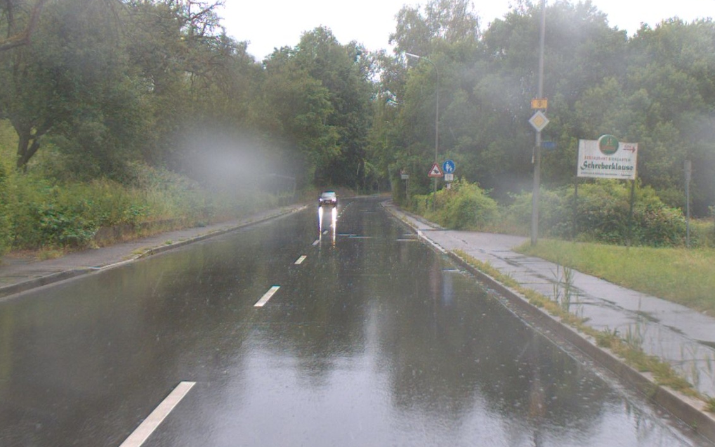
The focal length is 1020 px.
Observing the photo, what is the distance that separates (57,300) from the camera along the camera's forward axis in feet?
84.4

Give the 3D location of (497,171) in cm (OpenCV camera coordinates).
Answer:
(965, -347, 7048)

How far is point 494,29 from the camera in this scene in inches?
2915

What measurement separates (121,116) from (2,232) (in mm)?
13485

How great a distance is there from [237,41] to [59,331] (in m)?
22.9

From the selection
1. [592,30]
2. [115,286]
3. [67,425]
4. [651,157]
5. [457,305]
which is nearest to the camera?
[67,425]

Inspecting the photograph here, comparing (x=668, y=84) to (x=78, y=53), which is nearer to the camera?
(x=78, y=53)

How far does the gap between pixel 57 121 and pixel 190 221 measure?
944cm

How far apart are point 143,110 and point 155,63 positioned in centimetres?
924

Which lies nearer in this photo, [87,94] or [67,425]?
[67,425]

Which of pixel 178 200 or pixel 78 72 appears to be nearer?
pixel 78 72

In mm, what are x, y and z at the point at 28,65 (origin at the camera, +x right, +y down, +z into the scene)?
(-9727, -4472, 30464)

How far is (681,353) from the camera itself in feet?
28.4

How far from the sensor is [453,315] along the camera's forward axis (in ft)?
159

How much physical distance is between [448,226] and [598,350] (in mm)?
33419

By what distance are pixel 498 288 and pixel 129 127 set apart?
19.7 meters

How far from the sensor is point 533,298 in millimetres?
14118

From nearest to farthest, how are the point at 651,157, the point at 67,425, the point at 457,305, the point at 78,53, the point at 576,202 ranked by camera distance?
the point at 67,425 → the point at 78,53 → the point at 576,202 → the point at 457,305 → the point at 651,157

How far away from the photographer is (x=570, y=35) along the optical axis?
2680 inches

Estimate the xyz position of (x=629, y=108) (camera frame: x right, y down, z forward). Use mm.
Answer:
(16766, -6724, 62676)

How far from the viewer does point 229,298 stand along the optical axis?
187ft

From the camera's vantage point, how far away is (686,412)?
7.40m

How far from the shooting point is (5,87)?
32.5 metres
